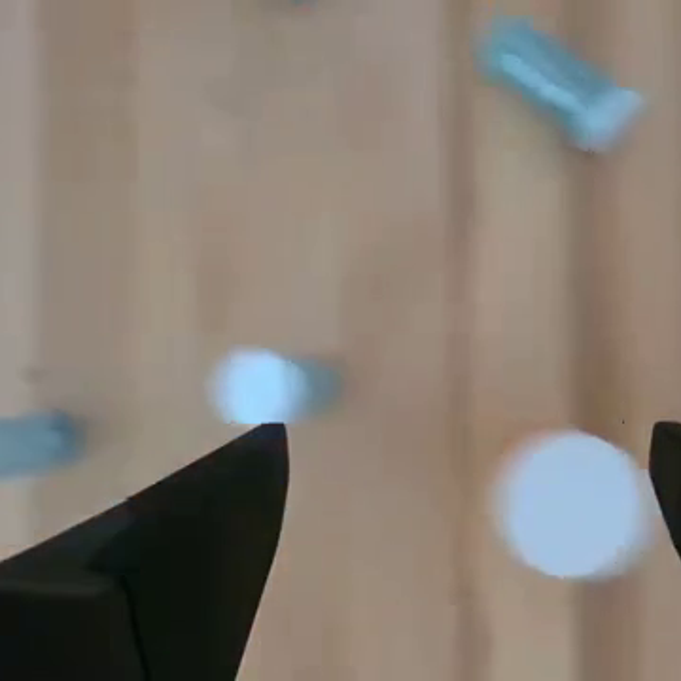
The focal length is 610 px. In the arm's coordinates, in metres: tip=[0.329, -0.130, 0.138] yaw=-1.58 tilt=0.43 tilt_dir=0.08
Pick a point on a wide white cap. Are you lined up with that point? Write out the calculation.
Wide white cap: at (258, 388)
Spot straight below the gripper: (458, 422)
Error right in the picture ≈ -0.065 m
Error up in the picture ≈ 0.012 m
Picture right, in the arm's axes = (cos(yaw), sin(yaw)) = (cos(-1.58), sin(-1.58)) = (-0.009, -1.000)
Picture up, in the arm's axes = (-sin(yaw), cos(yaw)) = (1.000, -0.009)
Move = error right × picture right + error up × picture up = -0.065 × (-0.009, -1.000) + 0.012 × (1.000, -0.009) = (0.013, 0.065) m
Goal = tip + move = (0.329, -0.130) + (0.013, 0.065) = (0.342, -0.065) m
Length of the move = √(0.013² + 0.065²) = 0.066 m
Lined up (within 0.02 m)? 0.066 ≥ 0.02, so no
